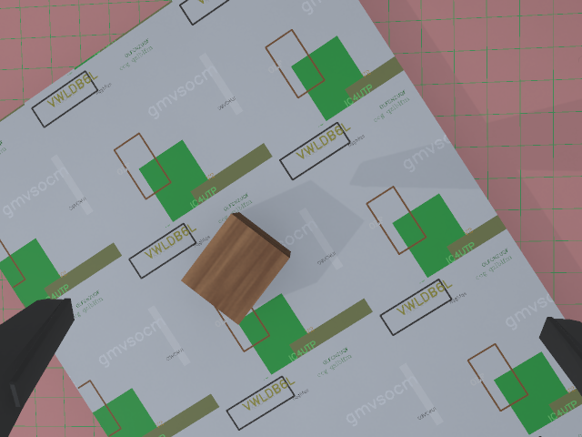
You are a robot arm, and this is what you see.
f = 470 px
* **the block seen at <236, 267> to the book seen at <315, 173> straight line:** 3.8 cm
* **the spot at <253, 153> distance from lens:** 14.1 cm
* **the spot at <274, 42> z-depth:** 14.0 cm
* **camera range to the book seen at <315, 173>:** 14.1 cm
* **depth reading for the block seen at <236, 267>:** 12.5 cm
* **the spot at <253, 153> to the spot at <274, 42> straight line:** 3.3 cm
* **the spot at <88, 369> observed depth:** 14.4 cm
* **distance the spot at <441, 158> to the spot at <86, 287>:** 11.4 cm
